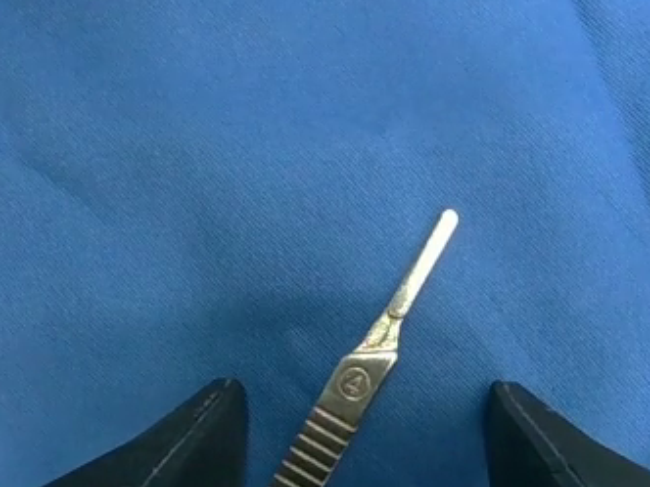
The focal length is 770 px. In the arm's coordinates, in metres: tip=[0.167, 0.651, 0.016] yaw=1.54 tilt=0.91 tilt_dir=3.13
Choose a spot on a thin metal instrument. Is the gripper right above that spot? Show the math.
Thin metal instrument: at (331, 419)
Going straight down, the gripper lands at: (350, 385)
Error right in the image ≈ -0.003 m
Error up in the image ≈ -0.006 m
Image right, in the arm's axes = (cos(yaw), sin(yaw)) = (cos(1.54), sin(1.54)) = (0.031, 1.000)
Image up, in the arm's axes = (-sin(yaw), cos(yaw)) = (-1.000, 0.031)
Move = error right × image right + error up × image up = -0.003 × (0.031, 1.000) + (-0.006) × (-1.000, 0.031) = (0.006, -0.003) m
Target = tip + move = (0.167, 0.651) + (0.006, -0.003) = (0.173, 0.648) m
Length of the move = √(0.006² + (-0.003)²) = 0.007 m
Lined up (within 0.02 m)? 0.007 < 0.02, so yes
